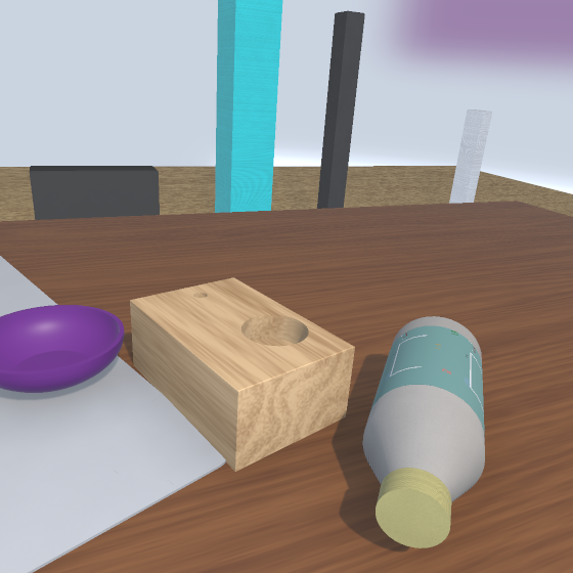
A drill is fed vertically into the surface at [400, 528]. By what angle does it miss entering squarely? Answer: Approx. 90 deg.
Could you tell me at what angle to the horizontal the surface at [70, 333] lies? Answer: Approx. 42 deg.
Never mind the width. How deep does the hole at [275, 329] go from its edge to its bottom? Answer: Approx. 1.7 cm.
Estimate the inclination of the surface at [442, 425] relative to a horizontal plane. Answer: Approx. 32 deg.
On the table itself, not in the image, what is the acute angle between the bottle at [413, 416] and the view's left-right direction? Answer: Approx. 71 deg.
